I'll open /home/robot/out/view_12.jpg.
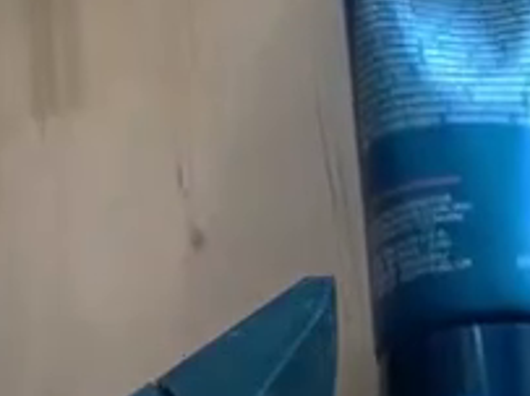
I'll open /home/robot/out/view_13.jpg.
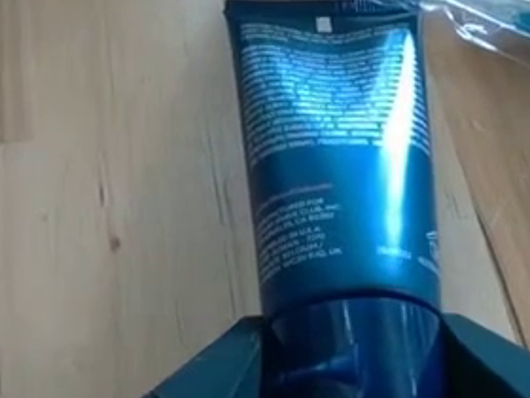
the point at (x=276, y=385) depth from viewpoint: 4 in
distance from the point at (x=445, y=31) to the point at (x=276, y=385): 4 in
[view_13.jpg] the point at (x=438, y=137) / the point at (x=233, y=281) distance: 2 in
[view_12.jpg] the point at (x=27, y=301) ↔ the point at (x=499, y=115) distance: 3 in
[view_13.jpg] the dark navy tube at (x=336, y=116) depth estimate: 4 in
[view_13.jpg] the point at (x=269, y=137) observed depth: 4 in
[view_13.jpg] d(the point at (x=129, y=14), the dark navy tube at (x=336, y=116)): 3 in
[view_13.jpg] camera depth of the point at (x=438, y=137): 5 in
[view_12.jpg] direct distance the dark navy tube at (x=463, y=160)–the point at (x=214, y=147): 2 in
